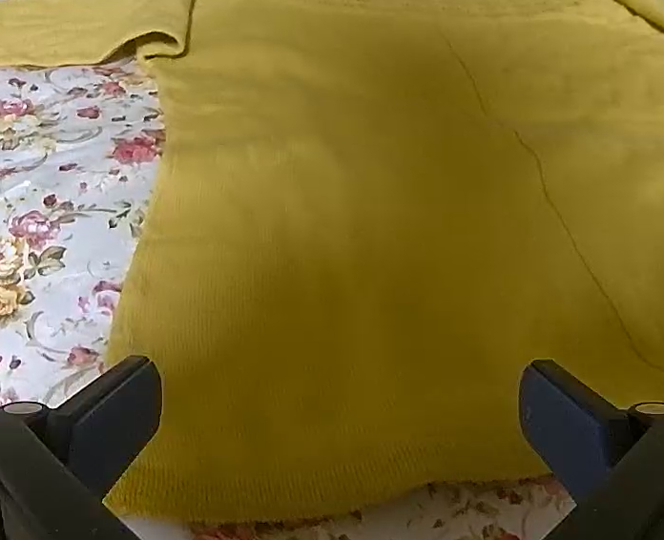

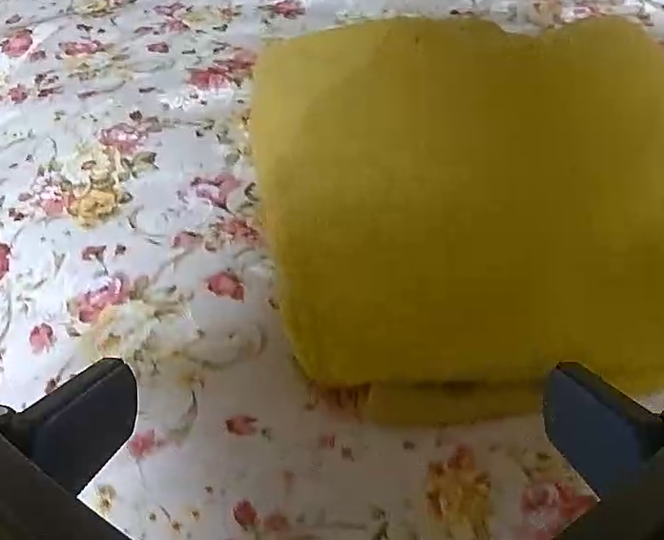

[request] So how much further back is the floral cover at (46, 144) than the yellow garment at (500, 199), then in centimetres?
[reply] about 6.9 cm
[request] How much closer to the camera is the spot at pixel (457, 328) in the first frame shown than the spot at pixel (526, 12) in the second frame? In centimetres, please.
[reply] 15.0 cm
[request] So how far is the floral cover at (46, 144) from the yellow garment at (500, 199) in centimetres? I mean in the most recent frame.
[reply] about 21.9 cm
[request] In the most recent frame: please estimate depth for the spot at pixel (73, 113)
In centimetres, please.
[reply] about 34.6 cm
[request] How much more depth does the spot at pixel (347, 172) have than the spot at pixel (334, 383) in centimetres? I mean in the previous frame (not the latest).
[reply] about 9.5 cm
